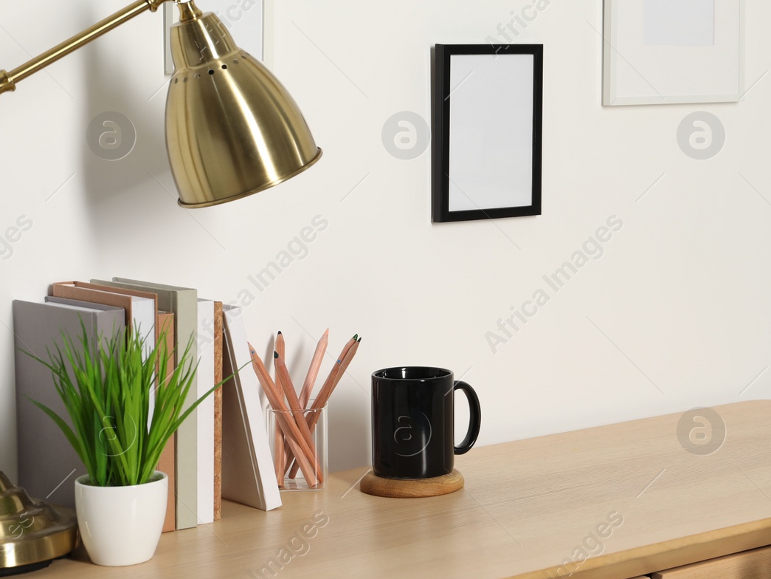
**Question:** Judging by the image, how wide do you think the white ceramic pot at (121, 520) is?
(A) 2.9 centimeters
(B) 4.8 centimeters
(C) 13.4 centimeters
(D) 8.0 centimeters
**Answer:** D

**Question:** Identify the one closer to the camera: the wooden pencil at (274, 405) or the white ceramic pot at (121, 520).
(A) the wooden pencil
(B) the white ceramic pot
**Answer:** B

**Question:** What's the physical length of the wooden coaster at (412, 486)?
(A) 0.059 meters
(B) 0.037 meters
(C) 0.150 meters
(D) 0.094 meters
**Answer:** D

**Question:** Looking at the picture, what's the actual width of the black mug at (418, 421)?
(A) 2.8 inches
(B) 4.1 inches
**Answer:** B

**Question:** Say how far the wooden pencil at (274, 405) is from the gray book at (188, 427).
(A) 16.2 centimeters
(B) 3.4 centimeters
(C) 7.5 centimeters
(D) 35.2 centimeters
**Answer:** A

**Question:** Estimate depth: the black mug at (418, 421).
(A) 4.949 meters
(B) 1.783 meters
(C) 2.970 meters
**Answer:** B

